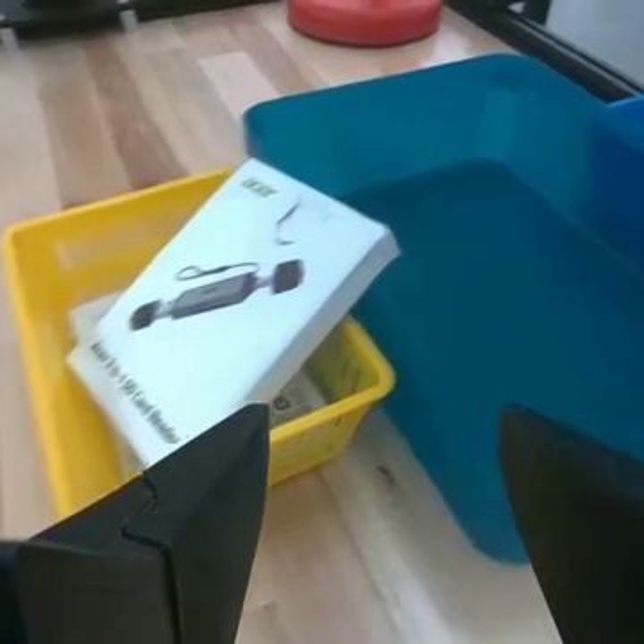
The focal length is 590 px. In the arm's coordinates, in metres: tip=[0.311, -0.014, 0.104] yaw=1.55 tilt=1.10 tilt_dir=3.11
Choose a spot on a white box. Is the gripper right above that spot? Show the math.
White box: at (251, 285)
Spot straight below the gripper: (353, 626)
Error right in the picture ≈ -0.040 m
Error up in the picture ≈ 0.101 m
Picture right, in the arm's axes = (cos(yaw), sin(yaw)) = (cos(1.55), sin(1.55)) = (0.021, 1.000)
Picture up, in the arm's axes = (-sin(yaw), cos(yaw)) = (-1.000, 0.021)
Move = error right * picture right + error up * picture up = -0.040 * (0.021, 1.000) + 0.101 * (-1.000, 0.021) = (-0.102, -0.038) m
New position = tip + move = (0.311, -0.014) + (-0.102, -0.038) = (0.209, -0.052) m
Length of the move = sqrt((-0.102)^2 + (-0.038)^2) = 0.109 m
Lined up (within 0.02 m)? 0.109 >= 0.02, so no
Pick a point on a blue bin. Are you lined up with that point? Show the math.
Blue bin: at (605, 294)
Spot straight below the gripper: (353, 626)
Error right in the picture ≈ 0.140 m
Error up in the picture ≈ 0.164 m
Picture right, in the arm's axes = (cos(yaw), sin(yaw)) = (cos(1.55), sin(1.55)) = (0.021, 1.000)
Picture up, in the arm's axes = (-sin(yaw), cos(yaw)) = (-1.000, 0.021)
Move = error right * picture right + error up * picture up = 0.140 * (0.021, 1.000) + 0.164 * (-1.000, 0.021) = (-0.161, 0.143) m
New position = tip + move = (0.311, -0.014) + (-0.161, 0.143) = (0.150, 0.129) m
Length of the move = sqrt((-0.161)^2 + 0.143^2) = 0.215 m
Lined up (within 0.02 m)? 0.215 >= 0.02, so no
